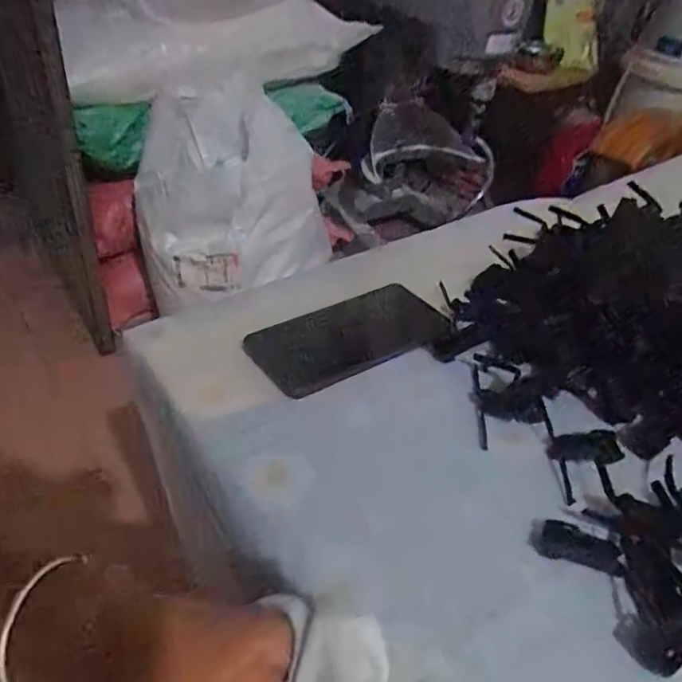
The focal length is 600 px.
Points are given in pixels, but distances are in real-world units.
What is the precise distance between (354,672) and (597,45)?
5.676 feet

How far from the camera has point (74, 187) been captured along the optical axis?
1132 mm

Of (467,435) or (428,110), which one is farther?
(428,110)

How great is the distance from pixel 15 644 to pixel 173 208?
0.905 meters

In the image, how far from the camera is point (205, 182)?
1033 millimetres

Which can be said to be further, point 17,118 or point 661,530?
point 17,118

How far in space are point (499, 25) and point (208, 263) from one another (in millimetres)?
740

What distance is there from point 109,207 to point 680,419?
1.092m

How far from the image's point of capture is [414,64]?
133.1 cm

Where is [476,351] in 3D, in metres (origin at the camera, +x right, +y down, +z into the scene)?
(0.110, 0.009, 0.492)

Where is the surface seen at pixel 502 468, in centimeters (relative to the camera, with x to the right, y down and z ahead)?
(10.9, 8.6, 41.0)

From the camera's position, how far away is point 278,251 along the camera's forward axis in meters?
1.079

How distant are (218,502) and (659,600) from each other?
0.263 m

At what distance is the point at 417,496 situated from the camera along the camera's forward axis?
37.9cm

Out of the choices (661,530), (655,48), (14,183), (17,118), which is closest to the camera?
(661,530)

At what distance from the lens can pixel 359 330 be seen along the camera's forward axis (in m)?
0.492

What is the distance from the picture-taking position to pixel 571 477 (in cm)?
40.7

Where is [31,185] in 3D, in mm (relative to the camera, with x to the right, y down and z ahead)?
(-556, -280, 1085)

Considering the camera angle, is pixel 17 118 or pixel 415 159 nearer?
pixel 17 118

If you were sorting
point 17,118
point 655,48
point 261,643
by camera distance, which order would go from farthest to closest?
point 655,48 → point 17,118 → point 261,643

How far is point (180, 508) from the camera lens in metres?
0.379

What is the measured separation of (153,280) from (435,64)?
0.798 meters

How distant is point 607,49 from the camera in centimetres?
154.7
